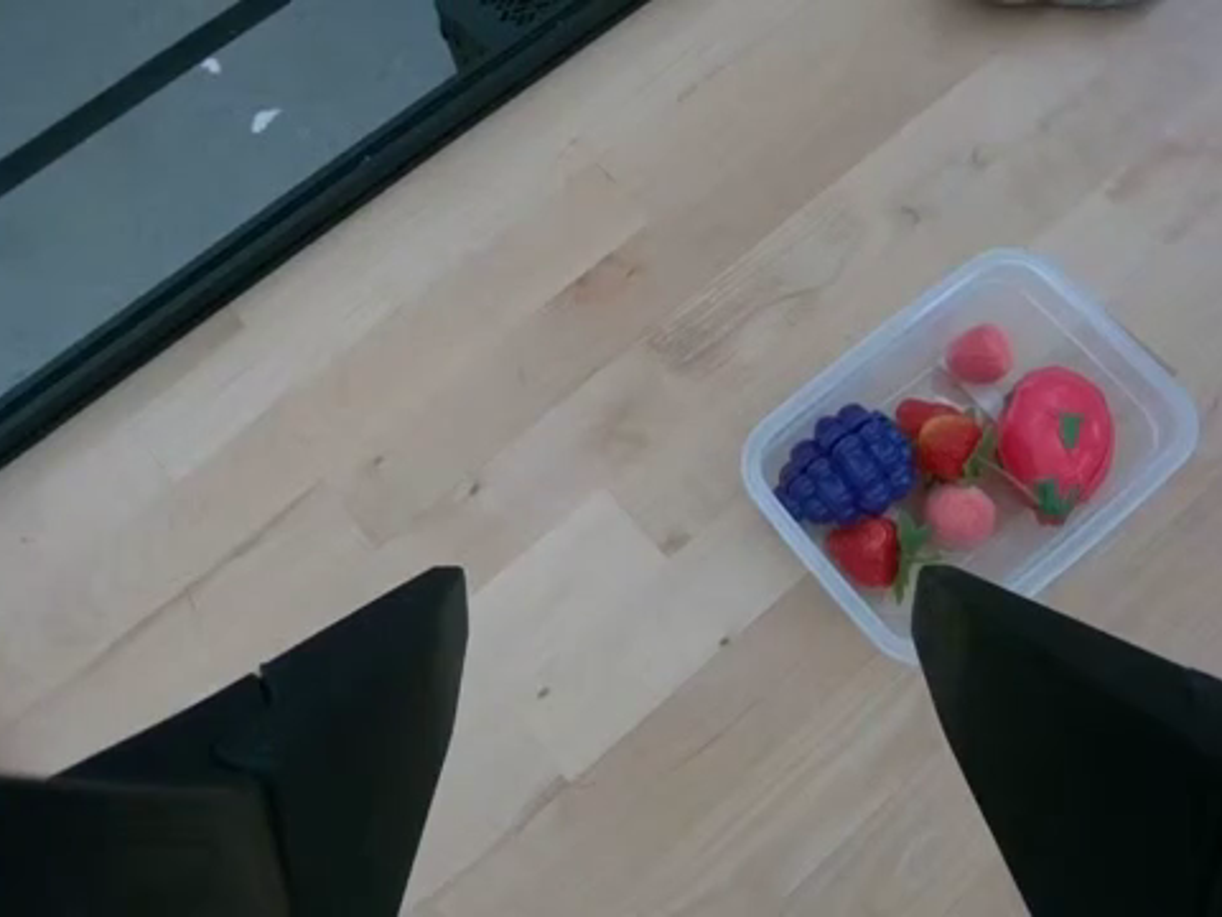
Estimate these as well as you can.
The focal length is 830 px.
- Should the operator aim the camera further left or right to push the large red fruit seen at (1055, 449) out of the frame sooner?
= left
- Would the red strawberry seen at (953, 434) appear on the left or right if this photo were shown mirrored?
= left
